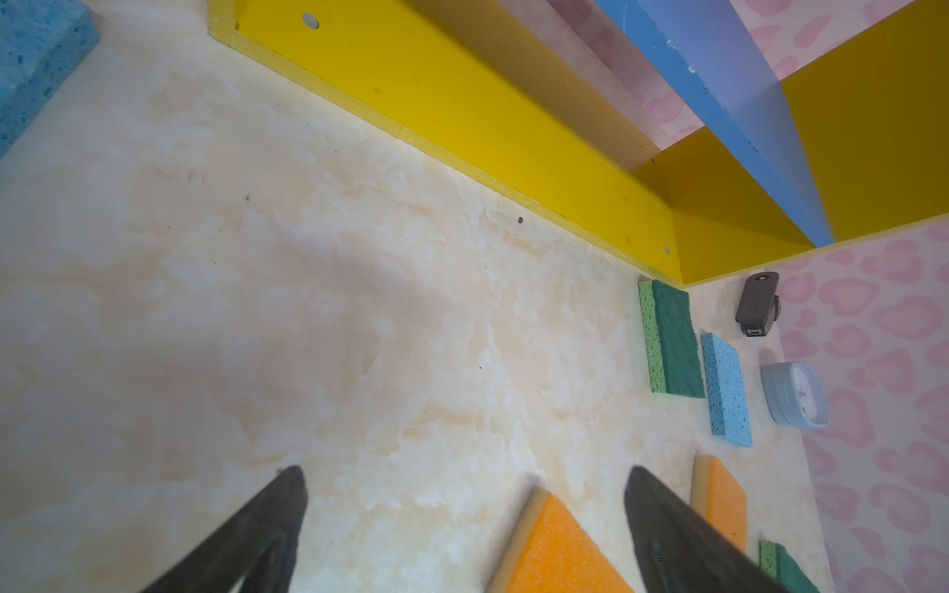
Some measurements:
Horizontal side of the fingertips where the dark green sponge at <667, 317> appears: right
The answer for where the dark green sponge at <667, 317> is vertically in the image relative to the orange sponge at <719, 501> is up.
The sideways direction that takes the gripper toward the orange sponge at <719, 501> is right.
